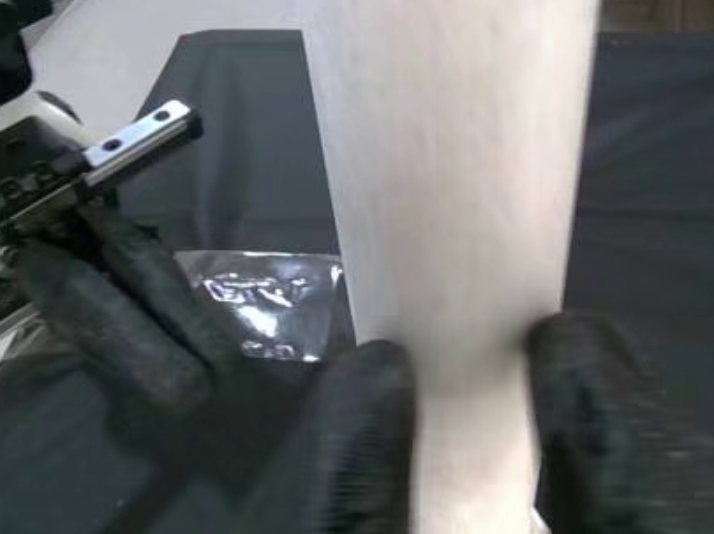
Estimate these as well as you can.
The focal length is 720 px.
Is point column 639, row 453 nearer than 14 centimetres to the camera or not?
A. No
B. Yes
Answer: B.
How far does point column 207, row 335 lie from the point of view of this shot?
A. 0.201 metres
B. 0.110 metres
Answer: A.
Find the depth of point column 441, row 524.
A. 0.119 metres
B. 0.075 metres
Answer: A.
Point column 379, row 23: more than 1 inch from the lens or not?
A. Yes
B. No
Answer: A.
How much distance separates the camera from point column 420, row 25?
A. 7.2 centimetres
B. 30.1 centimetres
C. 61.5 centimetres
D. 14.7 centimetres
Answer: A.
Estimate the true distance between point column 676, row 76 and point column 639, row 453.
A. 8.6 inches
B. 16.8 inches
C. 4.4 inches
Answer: B.
